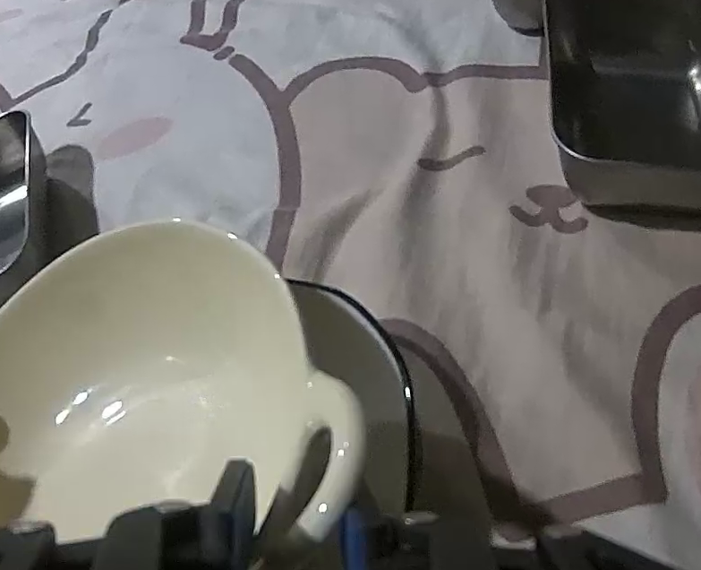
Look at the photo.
Question: What's nearer the camera in this picture, the surface at (689, 463) or the surface at (691, 246)?
Answer: The surface at (689, 463).

Question: Tell me the distance between the camera and the surface at (602, 177). No need to be exact.
Answer: Around 262 millimetres.

Question: What depth does the camera see the surface at (553, 301) at? No need to be exact.
Answer: Around 275 millimetres.

Question: farther from camera: the surface at (682, 444) or the surface at (296, 120)?
Answer: The surface at (296, 120).

